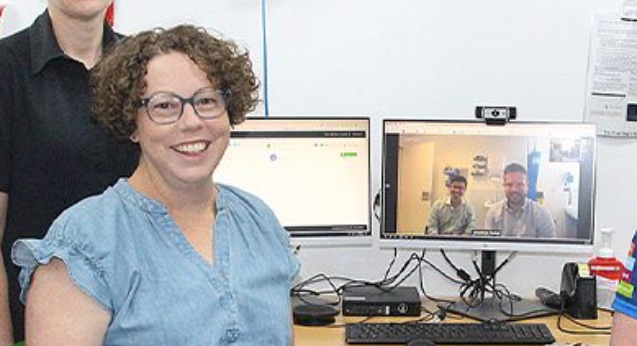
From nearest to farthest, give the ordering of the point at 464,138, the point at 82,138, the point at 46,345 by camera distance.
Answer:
the point at 46,345 < the point at 82,138 < the point at 464,138

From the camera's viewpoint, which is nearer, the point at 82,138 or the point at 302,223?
the point at 82,138

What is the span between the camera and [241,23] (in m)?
2.74

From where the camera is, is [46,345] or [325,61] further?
[325,61]

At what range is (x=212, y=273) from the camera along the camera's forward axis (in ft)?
5.08

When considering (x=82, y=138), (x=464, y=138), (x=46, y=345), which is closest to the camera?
(x=46, y=345)

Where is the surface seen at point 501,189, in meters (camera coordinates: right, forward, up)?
(0.51, 2.46, -0.05)

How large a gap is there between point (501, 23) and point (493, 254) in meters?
0.70

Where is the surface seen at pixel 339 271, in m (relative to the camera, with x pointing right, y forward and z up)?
(0.07, 2.77, -0.30)

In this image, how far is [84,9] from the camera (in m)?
1.87

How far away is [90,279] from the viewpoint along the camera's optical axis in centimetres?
141

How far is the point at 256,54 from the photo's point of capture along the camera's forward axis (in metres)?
2.75

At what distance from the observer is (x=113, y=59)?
5.23 ft

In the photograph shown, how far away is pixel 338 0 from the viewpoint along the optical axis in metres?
2.73

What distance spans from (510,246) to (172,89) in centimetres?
125

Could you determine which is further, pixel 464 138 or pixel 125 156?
pixel 464 138

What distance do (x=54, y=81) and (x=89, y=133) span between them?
0.13 metres

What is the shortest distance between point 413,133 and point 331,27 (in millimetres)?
465

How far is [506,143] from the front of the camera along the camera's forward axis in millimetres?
2458

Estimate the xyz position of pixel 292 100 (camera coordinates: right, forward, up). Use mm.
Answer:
(-77, 2756, 219)

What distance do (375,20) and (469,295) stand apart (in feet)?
2.88

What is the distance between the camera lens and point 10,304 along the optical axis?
192cm

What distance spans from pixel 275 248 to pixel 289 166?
86cm
